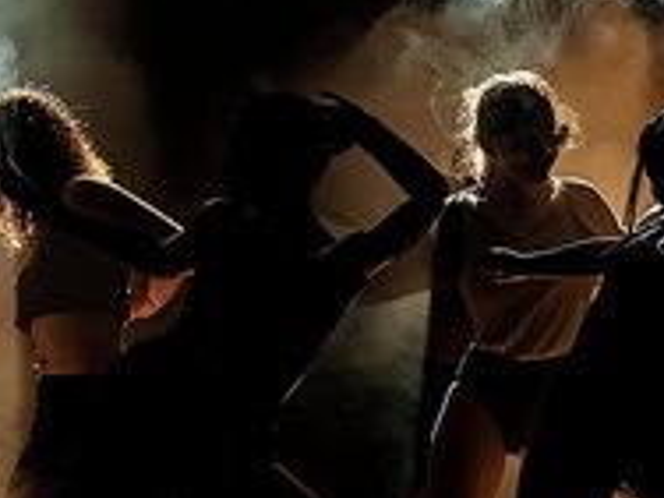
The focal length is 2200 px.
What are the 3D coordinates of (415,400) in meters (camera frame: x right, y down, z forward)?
(0.36, 0.66, 9.51)

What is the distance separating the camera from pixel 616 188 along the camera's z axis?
9769mm

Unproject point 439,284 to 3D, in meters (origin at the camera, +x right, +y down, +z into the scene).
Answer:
(0.32, 0.11, 6.58)

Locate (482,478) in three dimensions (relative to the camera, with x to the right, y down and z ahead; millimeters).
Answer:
(460, 702, 6715)

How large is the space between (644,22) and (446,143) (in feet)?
3.34

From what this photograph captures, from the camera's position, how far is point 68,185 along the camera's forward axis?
695 centimetres

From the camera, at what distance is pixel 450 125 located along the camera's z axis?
984cm

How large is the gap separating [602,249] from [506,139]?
4.98ft

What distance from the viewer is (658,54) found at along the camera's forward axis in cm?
981

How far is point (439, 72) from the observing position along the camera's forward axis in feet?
32.2

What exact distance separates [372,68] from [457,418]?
3316 mm

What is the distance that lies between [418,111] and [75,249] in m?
2.92

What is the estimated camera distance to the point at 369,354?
9.52 m

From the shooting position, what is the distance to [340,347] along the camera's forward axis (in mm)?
9531

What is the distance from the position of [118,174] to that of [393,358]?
1.44m

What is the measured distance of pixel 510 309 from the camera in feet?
22.5

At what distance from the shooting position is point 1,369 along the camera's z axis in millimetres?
9815
